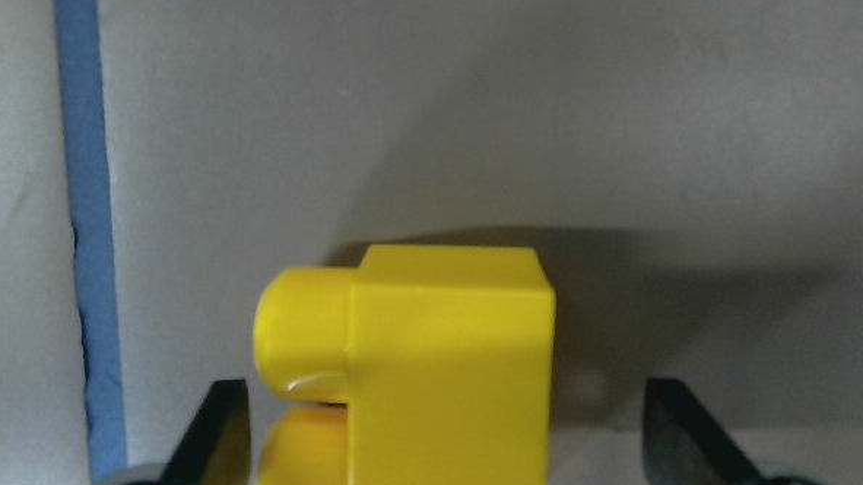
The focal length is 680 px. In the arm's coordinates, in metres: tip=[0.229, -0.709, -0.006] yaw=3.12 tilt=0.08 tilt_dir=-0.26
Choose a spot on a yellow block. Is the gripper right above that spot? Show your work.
Yellow block: pixel (430, 336)
Where the gripper would land: (452, 396)
Gap right in the image ≈ -0.004 m
Gap up in the image ≈ 0.028 m
Image right, in the arm's axes = (cos(yaw), sin(yaw)) = (cos(3.12), sin(3.12)) = (-1.000, 0.022)
Image up, in the arm's axes = (-sin(yaw), cos(yaw)) = (-0.022, -1.000)
Move = gap right × image right + gap up × image up = -0.004 × (-1.000, 0.022) + 0.028 × (-0.022, -1.000) = (0.003, -0.028) m
Target = tip + move = (0.229, -0.709) + (0.003, -0.028) = (0.232, -0.737) m
Distance to move = √(0.003² + (-0.028)²) = 0.028 m
Lined up (within 0.02 m)? 0.028 ≥ 0.02, so no
